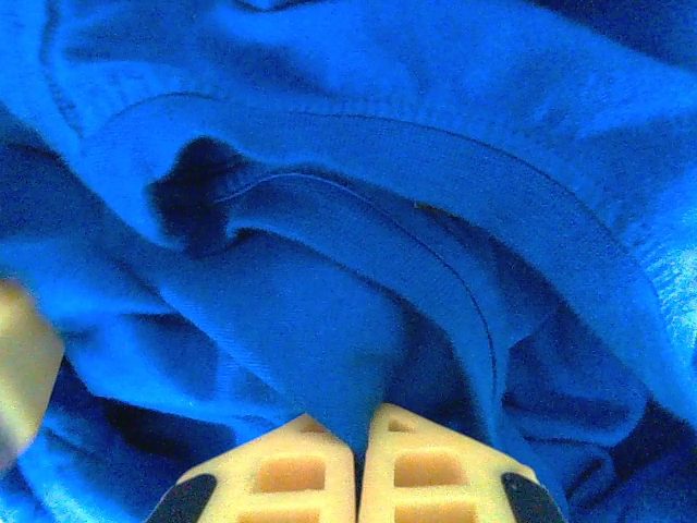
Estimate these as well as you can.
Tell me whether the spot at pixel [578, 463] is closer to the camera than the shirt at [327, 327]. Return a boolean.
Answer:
false
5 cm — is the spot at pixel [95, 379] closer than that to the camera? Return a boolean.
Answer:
false
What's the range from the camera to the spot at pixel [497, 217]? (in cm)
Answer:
7.8
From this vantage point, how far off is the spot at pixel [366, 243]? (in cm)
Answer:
8.2
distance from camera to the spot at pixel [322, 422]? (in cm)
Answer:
8.0
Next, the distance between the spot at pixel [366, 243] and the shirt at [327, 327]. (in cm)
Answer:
1.8
